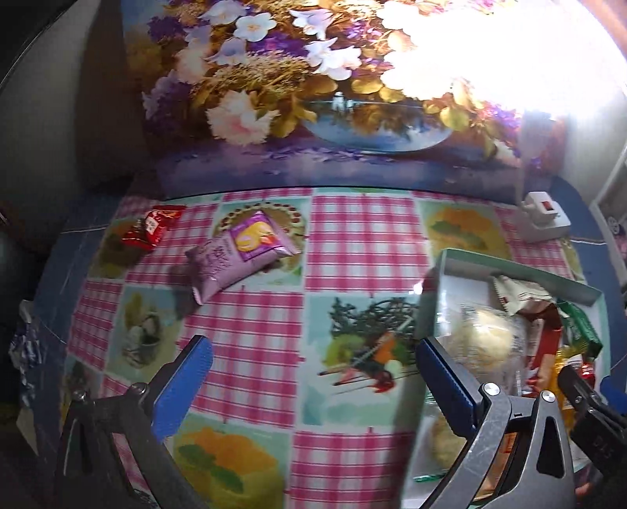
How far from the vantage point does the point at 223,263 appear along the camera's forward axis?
8.24 inches

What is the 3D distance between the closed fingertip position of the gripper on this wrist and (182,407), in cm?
8.0

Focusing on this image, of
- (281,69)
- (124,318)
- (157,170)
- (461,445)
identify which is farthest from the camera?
(157,170)

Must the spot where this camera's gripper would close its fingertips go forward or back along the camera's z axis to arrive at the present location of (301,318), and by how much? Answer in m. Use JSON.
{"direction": "forward", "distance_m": 0.082}

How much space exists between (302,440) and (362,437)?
0.049 meters

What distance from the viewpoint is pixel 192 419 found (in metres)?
0.171

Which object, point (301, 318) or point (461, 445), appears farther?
point (301, 318)

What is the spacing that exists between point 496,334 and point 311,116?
0.273 metres

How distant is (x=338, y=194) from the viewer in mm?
280

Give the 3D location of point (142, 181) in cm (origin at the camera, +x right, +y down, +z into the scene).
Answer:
(-33.8, -17.5, 36.7)

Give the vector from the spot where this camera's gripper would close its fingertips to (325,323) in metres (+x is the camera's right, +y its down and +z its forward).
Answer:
(0.012, 0.013, 0.077)

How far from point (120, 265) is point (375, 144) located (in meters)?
0.379

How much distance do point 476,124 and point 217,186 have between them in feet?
1.125

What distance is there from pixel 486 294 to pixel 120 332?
41.7 cm

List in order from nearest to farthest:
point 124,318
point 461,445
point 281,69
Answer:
point 461,445, point 281,69, point 124,318

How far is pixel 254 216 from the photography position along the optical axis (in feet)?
0.761

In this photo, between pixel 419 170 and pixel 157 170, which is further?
pixel 157 170

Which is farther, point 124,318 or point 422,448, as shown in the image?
point 124,318

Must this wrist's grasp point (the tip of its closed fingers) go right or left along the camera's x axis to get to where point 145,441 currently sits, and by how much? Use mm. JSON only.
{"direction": "left", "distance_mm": 45}

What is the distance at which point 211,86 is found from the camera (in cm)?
19.8

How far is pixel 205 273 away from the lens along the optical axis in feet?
0.683

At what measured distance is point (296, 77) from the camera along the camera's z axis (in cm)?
19.2

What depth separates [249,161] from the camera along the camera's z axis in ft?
0.890

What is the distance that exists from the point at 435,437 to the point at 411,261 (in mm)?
166

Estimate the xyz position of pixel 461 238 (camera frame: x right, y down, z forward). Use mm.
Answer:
(169, -35, 234)

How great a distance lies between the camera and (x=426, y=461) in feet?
0.410

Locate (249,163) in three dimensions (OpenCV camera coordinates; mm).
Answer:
(-78, -132, 272)
